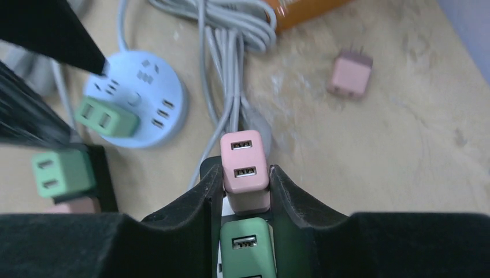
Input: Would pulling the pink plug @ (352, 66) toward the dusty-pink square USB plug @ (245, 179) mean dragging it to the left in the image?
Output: yes
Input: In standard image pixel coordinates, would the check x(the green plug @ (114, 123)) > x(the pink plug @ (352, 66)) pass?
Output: no
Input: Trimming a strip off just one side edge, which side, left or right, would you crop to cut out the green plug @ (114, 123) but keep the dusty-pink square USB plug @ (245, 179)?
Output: left
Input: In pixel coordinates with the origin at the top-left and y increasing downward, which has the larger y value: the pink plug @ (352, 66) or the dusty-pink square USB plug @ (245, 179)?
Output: the dusty-pink square USB plug
